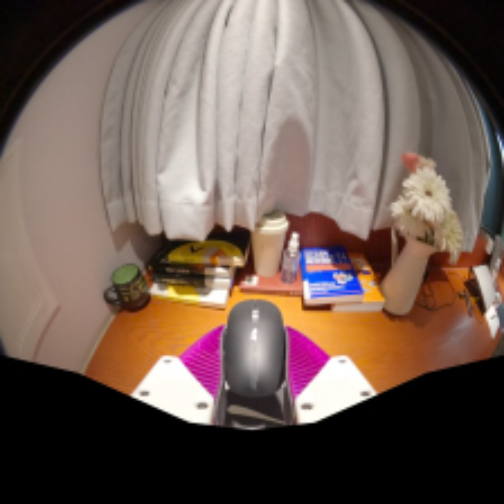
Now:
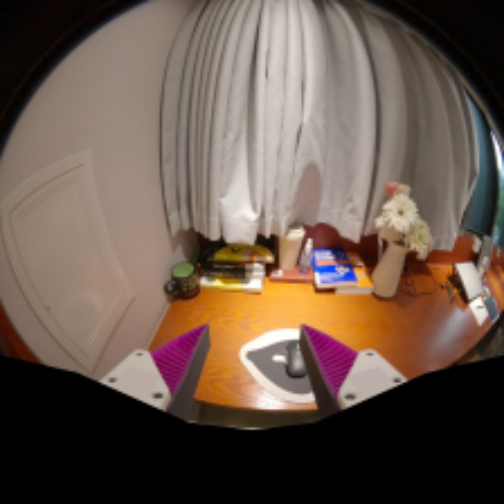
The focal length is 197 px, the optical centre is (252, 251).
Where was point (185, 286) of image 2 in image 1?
[126, 296]
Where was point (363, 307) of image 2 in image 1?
[371, 330]
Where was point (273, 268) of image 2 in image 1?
[246, 275]
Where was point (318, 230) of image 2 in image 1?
[309, 223]
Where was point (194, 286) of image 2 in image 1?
[139, 296]
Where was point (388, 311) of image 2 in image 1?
[402, 335]
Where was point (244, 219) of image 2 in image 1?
[187, 201]
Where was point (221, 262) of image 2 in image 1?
[176, 264]
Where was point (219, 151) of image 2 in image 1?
[157, 111]
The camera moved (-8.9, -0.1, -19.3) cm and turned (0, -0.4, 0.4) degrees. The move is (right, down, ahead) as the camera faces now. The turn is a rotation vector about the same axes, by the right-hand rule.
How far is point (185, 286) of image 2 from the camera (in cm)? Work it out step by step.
Match in image 1: (126, 296)
Lens distortion: too large to triangulate
Depth by eye ≈ 59.0 cm
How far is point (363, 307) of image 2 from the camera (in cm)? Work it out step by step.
Match in image 1: (371, 330)
Lens distortion: too large to triangulate
Depth by eye ≈ 57.3 cm
